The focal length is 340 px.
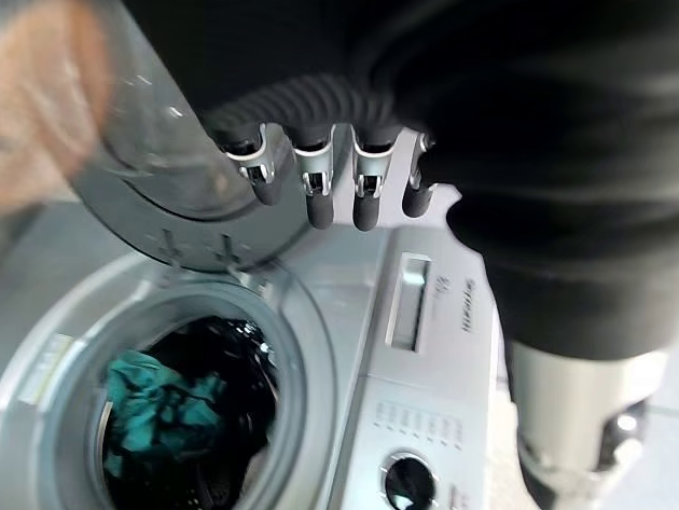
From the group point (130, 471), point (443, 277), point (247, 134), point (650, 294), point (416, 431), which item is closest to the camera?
point (650, 294)

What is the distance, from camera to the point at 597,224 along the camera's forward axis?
0.165 ft

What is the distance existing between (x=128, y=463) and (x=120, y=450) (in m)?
0.024

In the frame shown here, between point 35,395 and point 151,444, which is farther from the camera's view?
point 151,444

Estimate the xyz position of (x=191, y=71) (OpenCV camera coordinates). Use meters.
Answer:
(-0.032, -0.039, 0.076)

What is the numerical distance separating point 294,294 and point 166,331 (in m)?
0.209

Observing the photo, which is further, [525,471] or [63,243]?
[63,243]

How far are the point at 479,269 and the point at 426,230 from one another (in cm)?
7.9

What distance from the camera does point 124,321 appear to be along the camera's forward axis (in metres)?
0.455

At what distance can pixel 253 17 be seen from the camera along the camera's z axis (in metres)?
0.062

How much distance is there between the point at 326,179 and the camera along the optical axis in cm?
16.1

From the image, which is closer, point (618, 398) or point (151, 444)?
point (618, 398)

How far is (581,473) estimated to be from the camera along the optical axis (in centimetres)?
6.7

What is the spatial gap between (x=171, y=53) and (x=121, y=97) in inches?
13.92

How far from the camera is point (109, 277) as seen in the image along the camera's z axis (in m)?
0.472

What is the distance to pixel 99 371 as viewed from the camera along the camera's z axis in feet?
1.456

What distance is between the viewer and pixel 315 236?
0.444 m

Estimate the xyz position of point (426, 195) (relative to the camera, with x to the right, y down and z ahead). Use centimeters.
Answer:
(3.7, -2.5, 14.7)

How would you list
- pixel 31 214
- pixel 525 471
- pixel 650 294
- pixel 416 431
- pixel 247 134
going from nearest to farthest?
pixel 650 294 < pixel 525 471 < pixel 247 134 < pixel 416 431 < pixel 31 214

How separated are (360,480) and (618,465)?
29.2cm

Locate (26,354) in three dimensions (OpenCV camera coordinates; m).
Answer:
(-0.401, 0.128, 0.431)

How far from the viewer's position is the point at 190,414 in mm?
505

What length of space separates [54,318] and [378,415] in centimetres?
44.1
